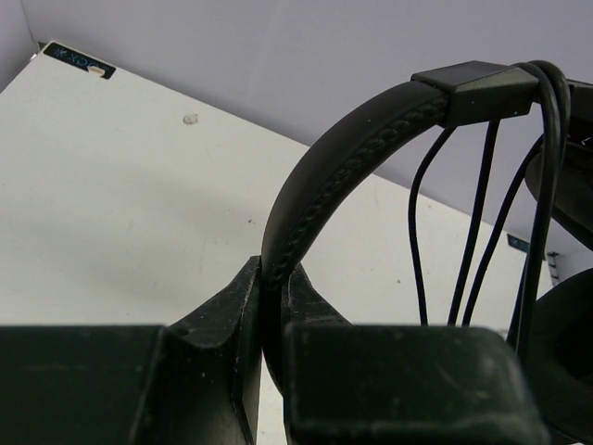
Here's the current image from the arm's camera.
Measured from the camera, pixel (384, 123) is 9 centimeters away.
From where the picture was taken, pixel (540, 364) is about 15 centimeters away.
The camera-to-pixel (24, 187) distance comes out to 50 centimeters.
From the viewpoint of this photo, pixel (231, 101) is 68 centimeters away.
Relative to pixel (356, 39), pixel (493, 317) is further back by 15 centimeters.
